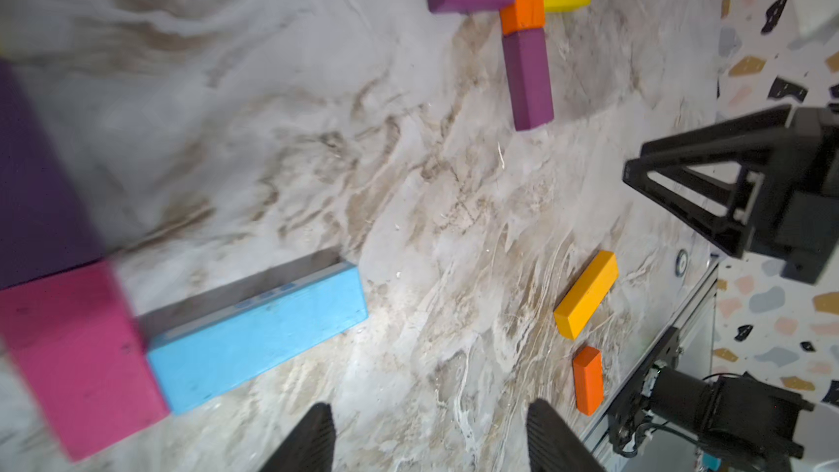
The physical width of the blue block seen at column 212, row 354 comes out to 30 mm.
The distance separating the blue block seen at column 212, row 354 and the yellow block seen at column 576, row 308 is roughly 277 mm.
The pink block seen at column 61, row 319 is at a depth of 106 mm.
